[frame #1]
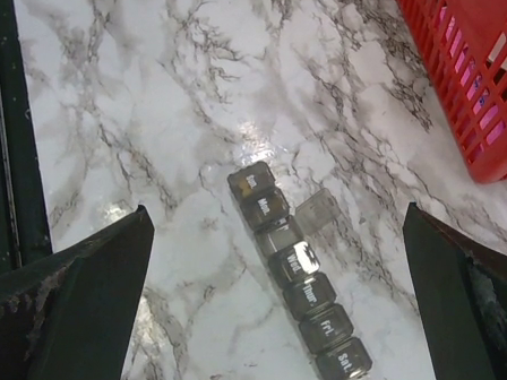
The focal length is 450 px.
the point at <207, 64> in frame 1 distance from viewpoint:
48.5 cm
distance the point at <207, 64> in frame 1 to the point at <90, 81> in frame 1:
12.8 cm
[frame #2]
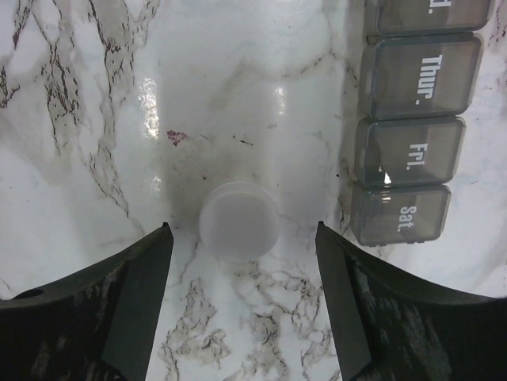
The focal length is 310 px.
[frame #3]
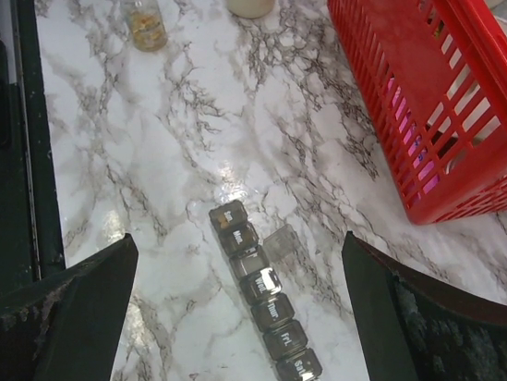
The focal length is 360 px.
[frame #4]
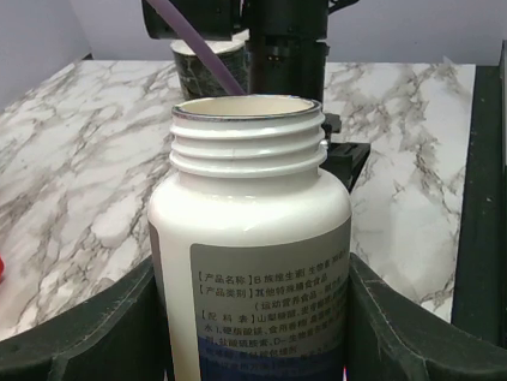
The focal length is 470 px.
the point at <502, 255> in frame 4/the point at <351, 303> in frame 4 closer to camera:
the point at <351, 303> in frame 4
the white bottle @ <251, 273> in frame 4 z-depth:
9.8 cm
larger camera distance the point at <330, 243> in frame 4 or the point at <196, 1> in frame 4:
the point at <196, 1> in frame 4
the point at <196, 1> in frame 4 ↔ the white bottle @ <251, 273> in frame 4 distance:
24.4 cm
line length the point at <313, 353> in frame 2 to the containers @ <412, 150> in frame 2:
14.8 cm
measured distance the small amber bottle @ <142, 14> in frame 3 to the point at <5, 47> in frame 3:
23.0 cm
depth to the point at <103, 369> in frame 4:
8.7 cm
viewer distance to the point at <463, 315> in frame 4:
33.3 cm
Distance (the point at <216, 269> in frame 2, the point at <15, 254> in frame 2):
10.5 cm
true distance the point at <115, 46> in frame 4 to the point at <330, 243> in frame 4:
91.8 cm
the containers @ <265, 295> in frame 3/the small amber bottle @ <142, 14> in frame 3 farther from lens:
the small amber bottle
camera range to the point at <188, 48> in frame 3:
54.6 cm
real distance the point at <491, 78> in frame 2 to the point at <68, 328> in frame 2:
17.7 cm
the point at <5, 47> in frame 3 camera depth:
54.5 cm
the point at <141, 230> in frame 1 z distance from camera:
14.5 cm
